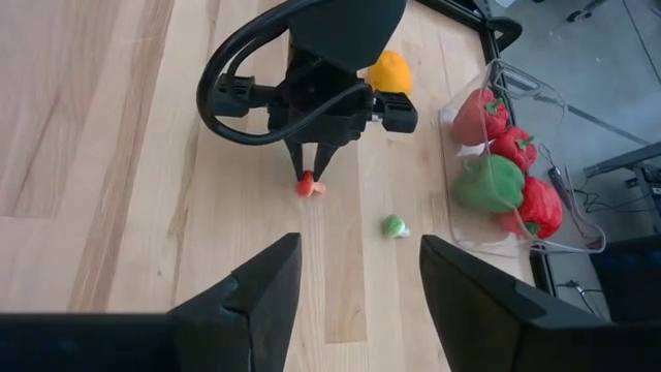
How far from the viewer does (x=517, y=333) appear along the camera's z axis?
0.059m

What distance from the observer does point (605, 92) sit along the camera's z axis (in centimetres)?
307.3

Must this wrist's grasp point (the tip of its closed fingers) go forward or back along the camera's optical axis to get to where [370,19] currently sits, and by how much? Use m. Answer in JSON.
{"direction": "forward", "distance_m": 0.080}

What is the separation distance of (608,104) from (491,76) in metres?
3.452

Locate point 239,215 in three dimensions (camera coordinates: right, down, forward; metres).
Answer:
(-0.094, 0.027, 0.331)

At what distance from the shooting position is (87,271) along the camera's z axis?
0.857 feet

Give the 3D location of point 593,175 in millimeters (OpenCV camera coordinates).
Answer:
(1899, -95, 2425)

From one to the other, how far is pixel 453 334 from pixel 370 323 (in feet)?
0.967

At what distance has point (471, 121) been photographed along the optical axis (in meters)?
0.474

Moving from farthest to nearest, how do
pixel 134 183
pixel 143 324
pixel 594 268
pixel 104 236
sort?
pixel 594 268 > pixel 134 183 > pixel 104 236 > pixel 143 324

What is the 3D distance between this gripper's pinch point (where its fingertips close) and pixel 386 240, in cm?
30.2

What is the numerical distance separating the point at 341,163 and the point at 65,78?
284 millimetres

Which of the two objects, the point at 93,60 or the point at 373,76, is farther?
the point at 373,76

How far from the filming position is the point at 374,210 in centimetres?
40.9

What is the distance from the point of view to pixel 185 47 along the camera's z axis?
365mm

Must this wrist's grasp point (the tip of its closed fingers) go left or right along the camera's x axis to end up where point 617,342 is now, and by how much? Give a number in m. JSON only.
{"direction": "right", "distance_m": 0.025}

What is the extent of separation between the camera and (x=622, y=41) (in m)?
3.731

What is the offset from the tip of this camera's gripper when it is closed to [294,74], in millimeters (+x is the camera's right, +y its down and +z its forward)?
(-41, -105, 147)

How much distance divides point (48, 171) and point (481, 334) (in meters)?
0.336

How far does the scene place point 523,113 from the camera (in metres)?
0.524

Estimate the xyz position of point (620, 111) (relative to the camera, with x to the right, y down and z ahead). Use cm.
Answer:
(265.4, -71.5, 307.0)

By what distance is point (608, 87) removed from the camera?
3.146 metres

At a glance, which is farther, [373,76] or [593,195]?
[593,195]

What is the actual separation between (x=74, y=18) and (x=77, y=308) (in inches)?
10.70

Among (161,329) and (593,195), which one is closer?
(161,329)

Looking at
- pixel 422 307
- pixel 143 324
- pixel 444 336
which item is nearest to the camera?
pixel 143 324

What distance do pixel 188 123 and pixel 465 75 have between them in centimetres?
48.8
